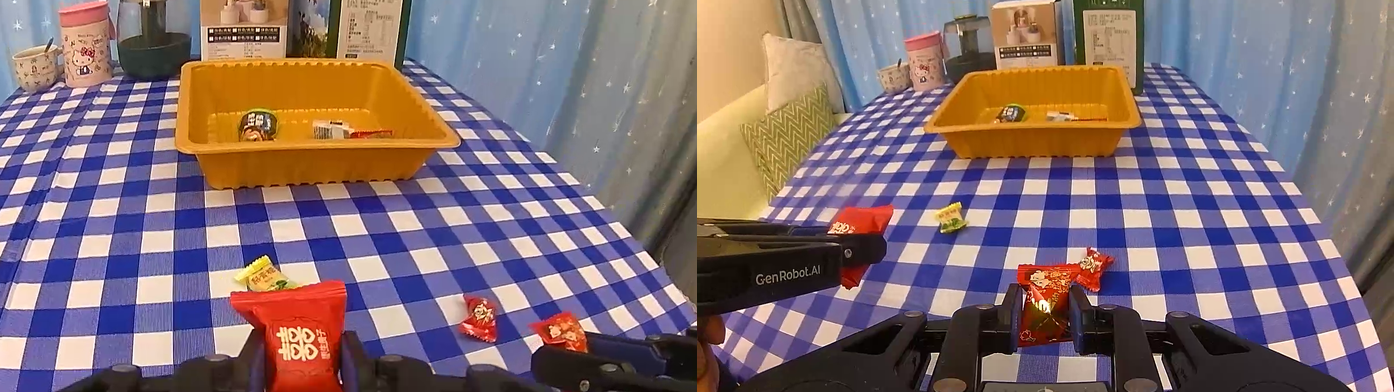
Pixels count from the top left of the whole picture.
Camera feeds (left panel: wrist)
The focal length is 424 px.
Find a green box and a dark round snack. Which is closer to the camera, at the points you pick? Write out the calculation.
Green box: at (369, 17), depth ≈ 53.5 cm
Dark round snack: at (256, 126), depth ≈ 46.4 cm
Depths: 46.4 < 53.5
Answer: dark round snack
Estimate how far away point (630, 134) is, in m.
0.892
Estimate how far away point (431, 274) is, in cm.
33.9
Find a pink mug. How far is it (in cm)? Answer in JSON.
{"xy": [86, 45], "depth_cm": 57.6}
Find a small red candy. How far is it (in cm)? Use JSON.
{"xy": [480, 318], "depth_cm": 28.5}
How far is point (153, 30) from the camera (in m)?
0.597
